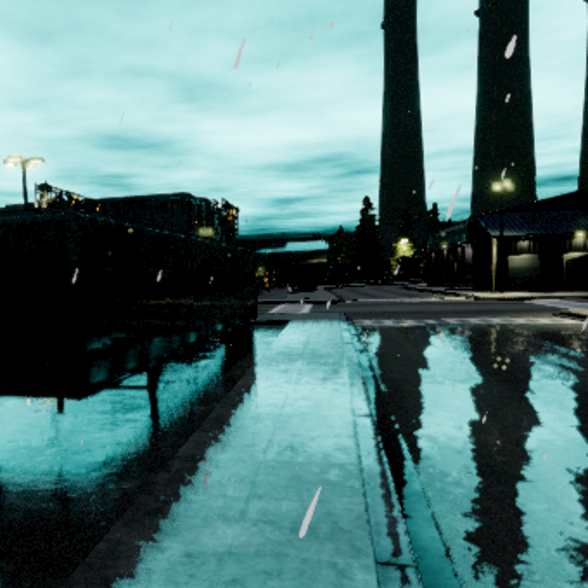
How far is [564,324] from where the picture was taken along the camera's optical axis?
28.5m

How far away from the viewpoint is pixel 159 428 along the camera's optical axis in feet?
34.5

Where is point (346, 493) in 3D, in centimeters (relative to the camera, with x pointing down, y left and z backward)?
(229, -54, -638)

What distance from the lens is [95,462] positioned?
8440 millimetres

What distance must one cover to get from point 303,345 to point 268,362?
393cm

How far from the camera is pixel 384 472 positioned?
7022 mm

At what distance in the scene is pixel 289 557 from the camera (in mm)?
4864

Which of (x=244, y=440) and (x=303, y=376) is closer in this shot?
(x=244, y=440)

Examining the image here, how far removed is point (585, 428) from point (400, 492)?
4878 mm

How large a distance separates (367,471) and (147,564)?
10.7 ft

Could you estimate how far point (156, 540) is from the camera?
5.03 metres

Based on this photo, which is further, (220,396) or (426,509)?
(220,396)

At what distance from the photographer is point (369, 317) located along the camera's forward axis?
34.5 m

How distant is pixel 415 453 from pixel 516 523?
7.70 feet

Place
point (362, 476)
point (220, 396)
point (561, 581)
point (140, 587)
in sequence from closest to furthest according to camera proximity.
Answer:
point (140, 587) → point (561, 581) → point (362, 476) → point (220, 396)

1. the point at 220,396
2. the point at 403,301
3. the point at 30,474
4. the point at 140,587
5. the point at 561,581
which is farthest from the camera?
the point at 403,301

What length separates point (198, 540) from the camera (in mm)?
5080

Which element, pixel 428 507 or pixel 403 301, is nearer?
pixel 428 507

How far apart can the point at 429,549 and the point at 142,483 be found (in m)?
4.03

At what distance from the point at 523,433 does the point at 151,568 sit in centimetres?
730

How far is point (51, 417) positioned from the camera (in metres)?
11.2

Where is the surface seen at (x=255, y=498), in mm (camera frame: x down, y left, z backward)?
(2318, 470, -6118)

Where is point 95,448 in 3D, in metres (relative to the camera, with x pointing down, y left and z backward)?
(2.76, 3.49, -9.14)
